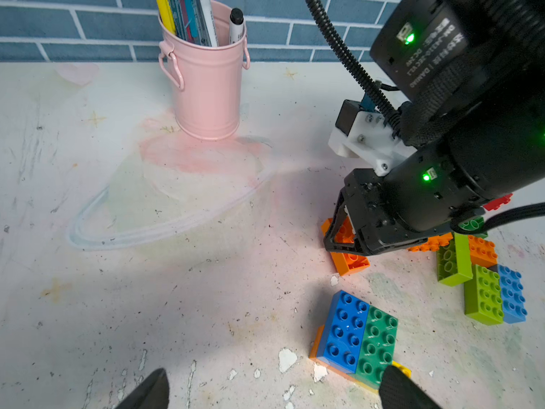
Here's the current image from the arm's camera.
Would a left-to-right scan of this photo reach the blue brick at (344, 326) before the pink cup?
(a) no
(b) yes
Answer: (a) no
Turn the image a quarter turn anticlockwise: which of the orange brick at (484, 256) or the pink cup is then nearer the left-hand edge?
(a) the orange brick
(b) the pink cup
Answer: (b) the pink cup
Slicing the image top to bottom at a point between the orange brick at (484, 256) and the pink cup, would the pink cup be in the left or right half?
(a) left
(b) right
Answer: (a) left
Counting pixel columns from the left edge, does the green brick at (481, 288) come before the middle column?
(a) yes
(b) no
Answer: (b) no
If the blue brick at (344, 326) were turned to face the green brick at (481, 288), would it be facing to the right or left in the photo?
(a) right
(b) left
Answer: (a) right
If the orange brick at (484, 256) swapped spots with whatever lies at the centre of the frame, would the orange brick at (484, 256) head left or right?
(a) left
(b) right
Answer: (a) left
